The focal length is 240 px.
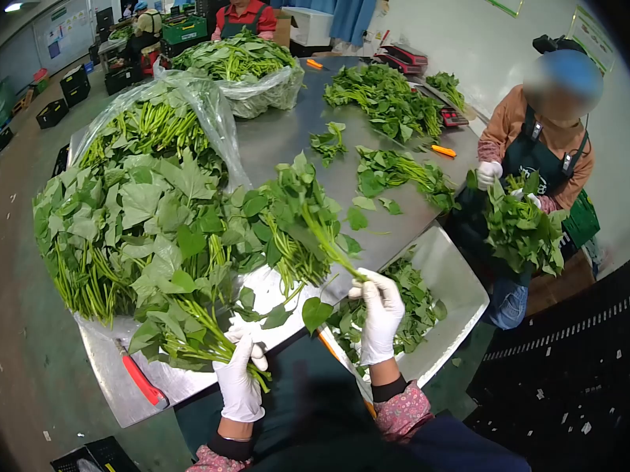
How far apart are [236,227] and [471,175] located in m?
0.591

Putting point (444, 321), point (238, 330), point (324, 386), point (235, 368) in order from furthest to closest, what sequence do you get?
point (444, 321), point (324, 386), point (238, 330), point (235, 368)

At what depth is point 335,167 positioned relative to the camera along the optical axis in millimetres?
801

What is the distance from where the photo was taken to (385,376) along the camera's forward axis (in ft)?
1.082

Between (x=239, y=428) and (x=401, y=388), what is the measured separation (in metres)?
0.268

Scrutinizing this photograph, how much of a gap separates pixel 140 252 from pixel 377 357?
414 millimetres

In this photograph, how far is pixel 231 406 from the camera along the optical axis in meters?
0.262

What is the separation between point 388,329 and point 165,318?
1.024 feet

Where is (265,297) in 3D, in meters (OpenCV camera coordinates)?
(-0.105, 0.132, 0.498)

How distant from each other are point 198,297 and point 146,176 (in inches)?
8.88

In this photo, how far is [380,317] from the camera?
33.7 centimetres

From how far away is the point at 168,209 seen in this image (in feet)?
1.061

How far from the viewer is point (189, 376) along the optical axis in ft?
1.263

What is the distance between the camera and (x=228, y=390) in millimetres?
273

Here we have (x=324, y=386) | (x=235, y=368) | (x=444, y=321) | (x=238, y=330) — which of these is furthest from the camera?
(x=444, y=321)

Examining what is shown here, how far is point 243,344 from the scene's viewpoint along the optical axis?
305 millimetres

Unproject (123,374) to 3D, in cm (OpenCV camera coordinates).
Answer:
(-40.8, 30.4, 33.3)

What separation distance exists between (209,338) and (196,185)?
0.868 feet

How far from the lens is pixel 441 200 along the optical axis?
28.96 inches

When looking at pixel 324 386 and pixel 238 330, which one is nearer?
pixel 238 330

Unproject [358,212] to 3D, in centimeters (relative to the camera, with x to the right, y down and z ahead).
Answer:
(12.0, -6.5, 66.4)

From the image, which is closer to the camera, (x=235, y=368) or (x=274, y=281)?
(x=235, y=368)
